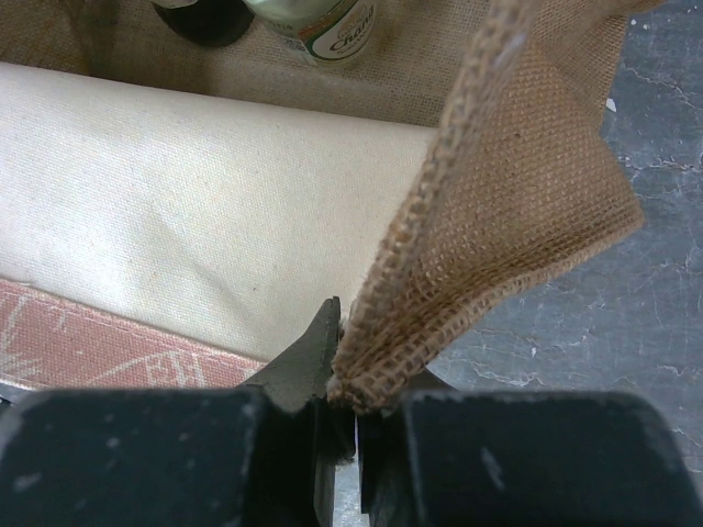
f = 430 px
[request] The gripper needs to line up with the bottle @ [211, 22]; what side-to-side move does that take?
[reply] left: 8 centimeters
[request] Robot self-check: advance 47 centimeters in gripper direction; still short of the bottle @ [211, 22]? True or false?
[reply] false
